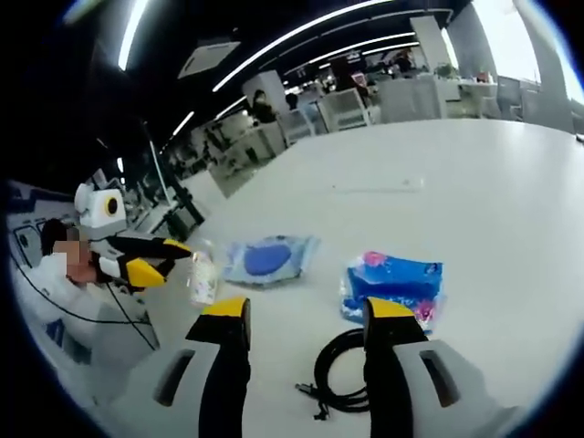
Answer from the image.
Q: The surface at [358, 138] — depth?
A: 80 centimeters
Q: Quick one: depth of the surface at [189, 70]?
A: 219 centimeters
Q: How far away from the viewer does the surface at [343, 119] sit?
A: 235 centimeters
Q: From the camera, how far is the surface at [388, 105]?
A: 127 centimeters
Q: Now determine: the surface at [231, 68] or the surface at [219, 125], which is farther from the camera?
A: the surface at [219, 125]
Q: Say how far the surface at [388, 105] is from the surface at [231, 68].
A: 433 centimeters
